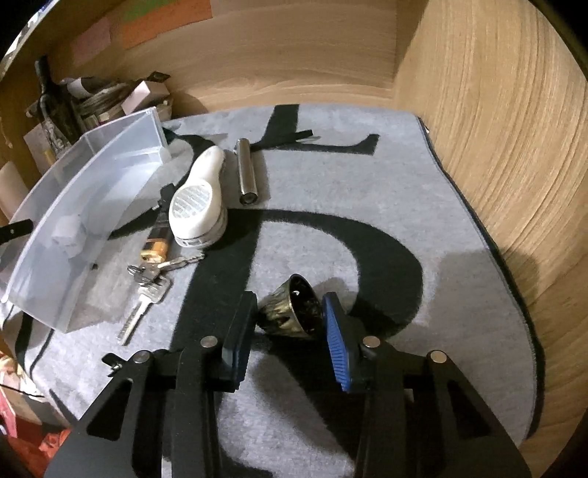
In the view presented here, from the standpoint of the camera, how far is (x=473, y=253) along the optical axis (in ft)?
0.452

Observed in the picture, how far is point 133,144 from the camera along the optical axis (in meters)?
0.187

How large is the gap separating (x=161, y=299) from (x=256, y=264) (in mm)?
70

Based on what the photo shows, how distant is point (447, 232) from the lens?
154 mm

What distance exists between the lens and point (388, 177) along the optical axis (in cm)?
20.4

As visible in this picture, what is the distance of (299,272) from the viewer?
0.467ft

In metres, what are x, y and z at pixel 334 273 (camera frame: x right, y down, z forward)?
(0.026, 0.022, 0.141)

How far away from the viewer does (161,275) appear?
14.4cm

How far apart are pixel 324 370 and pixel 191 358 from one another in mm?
68

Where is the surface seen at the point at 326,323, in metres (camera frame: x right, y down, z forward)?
(0.016, 0.042, 0.107)

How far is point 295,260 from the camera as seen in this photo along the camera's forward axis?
0.149 m

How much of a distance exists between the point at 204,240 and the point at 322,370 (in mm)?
109

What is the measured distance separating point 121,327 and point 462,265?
25.0 centimetres

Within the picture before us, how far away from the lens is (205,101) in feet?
1.195

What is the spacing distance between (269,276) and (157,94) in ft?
1.340

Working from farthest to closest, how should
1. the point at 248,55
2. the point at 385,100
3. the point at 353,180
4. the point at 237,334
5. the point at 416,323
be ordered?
the point at 385,100
the point at 248,55
the point at 353,180
the point at 416,323
the point at 237,334

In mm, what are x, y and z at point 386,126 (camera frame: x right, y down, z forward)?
(123, -149, 258)

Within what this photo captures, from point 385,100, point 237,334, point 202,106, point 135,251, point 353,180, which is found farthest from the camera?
point 202,106

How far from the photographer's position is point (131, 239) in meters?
0.168

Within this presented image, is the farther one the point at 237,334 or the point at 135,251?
the point at 135,251

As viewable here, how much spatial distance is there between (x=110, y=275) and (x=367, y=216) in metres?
0.218

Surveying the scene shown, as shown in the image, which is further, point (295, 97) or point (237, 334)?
point (295, 97)

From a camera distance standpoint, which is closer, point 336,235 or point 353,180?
point 336,235
